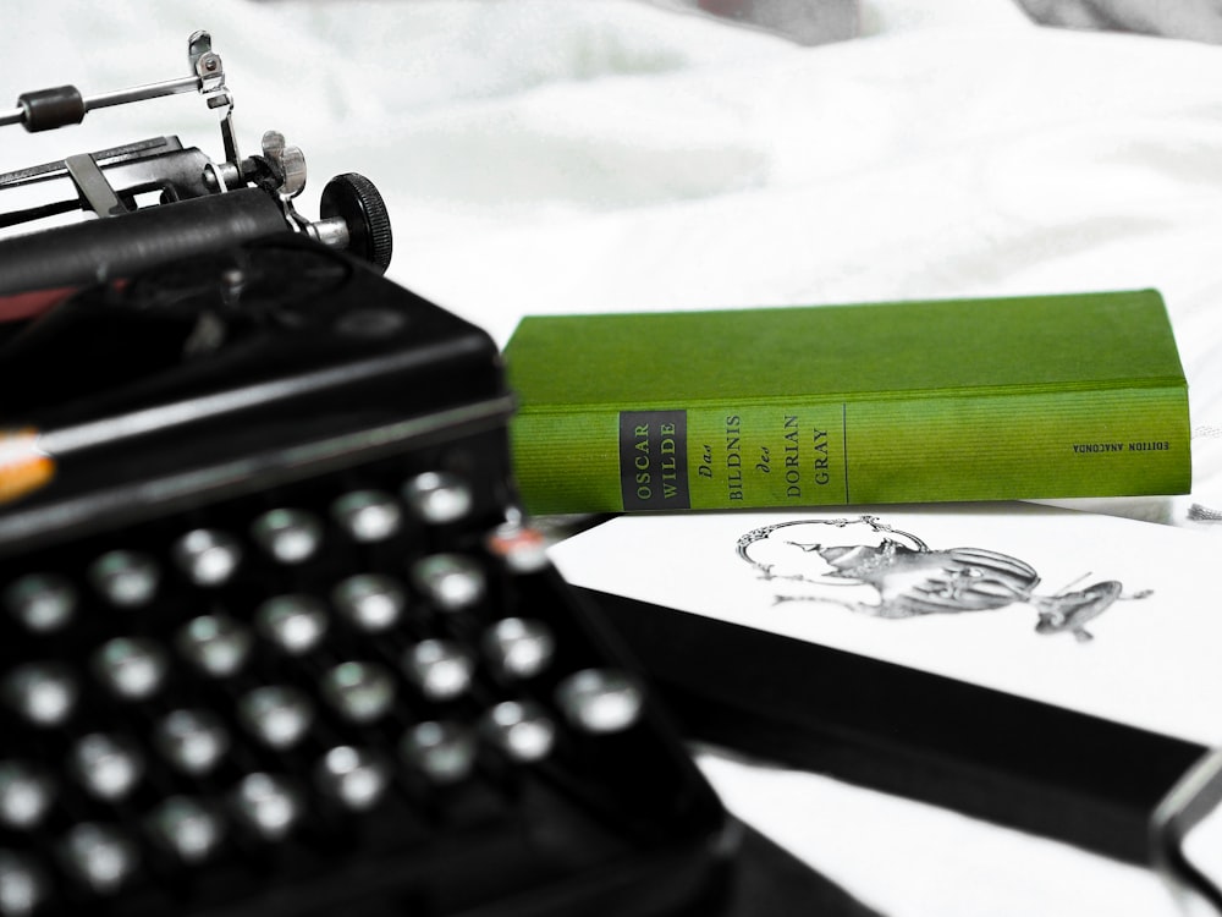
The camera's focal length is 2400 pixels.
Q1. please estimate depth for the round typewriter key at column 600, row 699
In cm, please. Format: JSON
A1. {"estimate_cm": 49}

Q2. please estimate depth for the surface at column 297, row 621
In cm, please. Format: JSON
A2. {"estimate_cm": 48}

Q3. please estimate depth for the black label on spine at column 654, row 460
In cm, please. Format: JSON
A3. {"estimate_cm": 64}

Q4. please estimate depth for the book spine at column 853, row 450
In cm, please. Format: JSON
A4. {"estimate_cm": 64}

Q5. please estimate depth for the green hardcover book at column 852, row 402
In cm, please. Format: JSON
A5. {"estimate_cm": 64}

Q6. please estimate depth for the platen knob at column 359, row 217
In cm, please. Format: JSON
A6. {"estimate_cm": 62}

